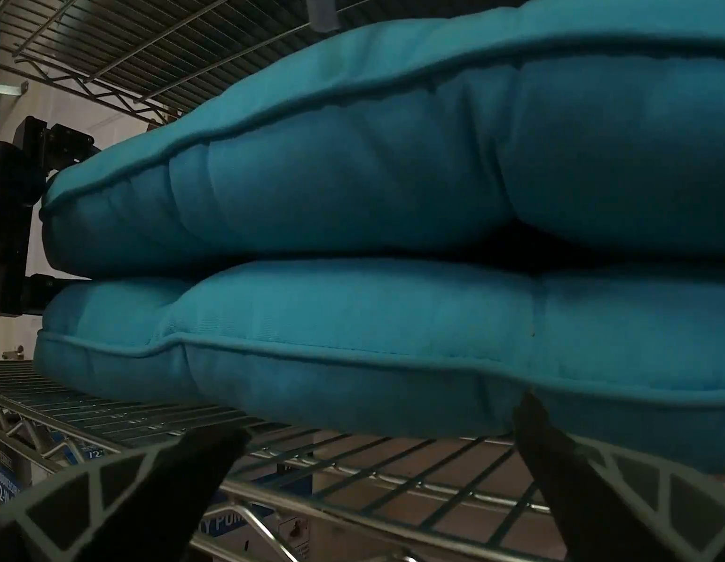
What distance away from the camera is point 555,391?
0.15 meters

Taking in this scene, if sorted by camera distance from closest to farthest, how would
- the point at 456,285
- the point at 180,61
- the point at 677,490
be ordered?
the point at 677,490 → the point at 456,285 → the point at 180,61

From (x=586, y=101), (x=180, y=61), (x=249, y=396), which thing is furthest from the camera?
(x=180, y=61)

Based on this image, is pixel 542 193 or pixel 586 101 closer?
pixel 586 101

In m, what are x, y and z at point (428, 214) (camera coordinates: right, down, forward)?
(0.027, -0.028, 0.191)

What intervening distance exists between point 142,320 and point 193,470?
0.646 feet

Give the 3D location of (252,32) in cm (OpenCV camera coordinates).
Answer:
(-11.5, -26.0, 47.0)

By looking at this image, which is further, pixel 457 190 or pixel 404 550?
pixel 457 190

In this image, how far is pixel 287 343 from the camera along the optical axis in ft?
0.67

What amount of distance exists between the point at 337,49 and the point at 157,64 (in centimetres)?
44.7

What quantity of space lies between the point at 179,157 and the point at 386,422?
167 mm

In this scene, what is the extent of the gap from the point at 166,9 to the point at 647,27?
1.503 ft

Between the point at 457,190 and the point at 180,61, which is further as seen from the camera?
the point at 180,61

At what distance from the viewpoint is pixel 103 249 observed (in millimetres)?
297

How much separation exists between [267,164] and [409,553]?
0.539ft

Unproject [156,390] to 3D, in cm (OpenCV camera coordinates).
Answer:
(-12.1, 6.2, 25.9)

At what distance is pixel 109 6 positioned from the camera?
1.379 feet

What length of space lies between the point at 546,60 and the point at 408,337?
10.9 centimetres

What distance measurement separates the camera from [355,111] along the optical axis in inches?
6.99

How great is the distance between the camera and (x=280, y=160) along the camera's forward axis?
20.1 cm

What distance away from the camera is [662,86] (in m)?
0.12

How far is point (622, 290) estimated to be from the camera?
0.16m

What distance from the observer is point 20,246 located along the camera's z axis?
29.0 centimetres
